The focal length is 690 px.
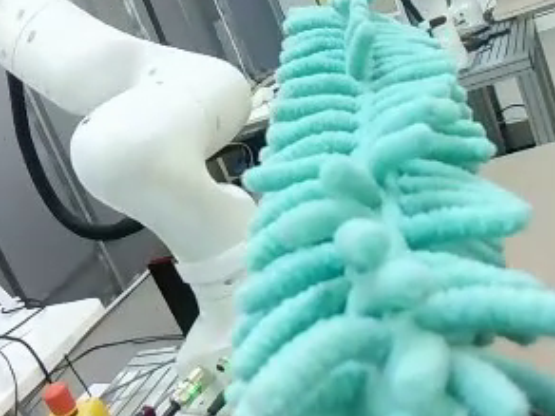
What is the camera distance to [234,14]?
570.1 centimetres

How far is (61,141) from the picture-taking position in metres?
3.939

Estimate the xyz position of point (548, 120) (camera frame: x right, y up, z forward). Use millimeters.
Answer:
(846, 268, 2012)

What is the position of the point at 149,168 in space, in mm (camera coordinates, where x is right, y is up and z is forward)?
(-126, 38, 659)

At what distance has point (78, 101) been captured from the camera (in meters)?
0.731

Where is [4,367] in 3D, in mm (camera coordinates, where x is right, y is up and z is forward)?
(-390, -230, 909)

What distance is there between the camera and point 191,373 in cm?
81.6

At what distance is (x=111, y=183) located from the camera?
25.93 inches

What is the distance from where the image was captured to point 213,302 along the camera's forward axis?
0.770 m

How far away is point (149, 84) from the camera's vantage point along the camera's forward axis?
0.699 m

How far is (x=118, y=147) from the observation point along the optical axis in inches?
25.43

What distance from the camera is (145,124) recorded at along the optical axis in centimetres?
66.6

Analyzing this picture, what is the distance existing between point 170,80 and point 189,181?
0.361 ft
